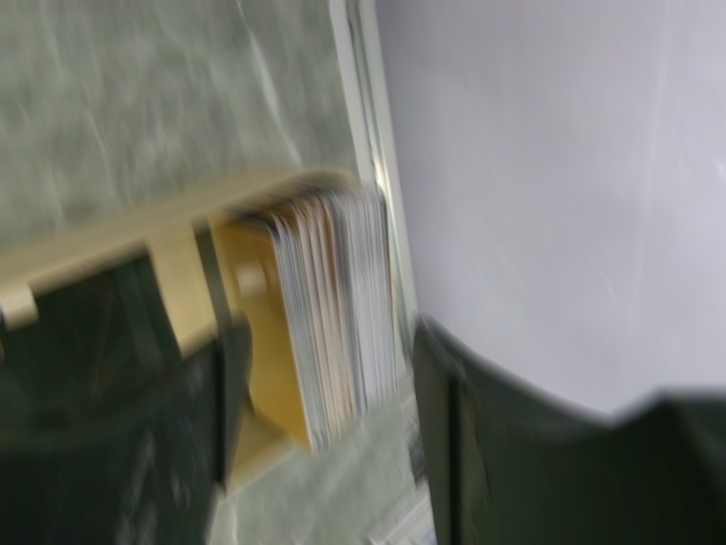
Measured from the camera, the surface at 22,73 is 137 millimeters away.
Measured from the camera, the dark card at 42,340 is 154 millimeters away.
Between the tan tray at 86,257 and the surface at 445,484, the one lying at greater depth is the tan tray at 86,257.
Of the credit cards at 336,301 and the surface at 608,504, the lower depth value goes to the surface at 608,504.
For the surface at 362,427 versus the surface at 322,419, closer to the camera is the surface at 322,419.
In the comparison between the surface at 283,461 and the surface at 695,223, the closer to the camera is the surface at 695,223.
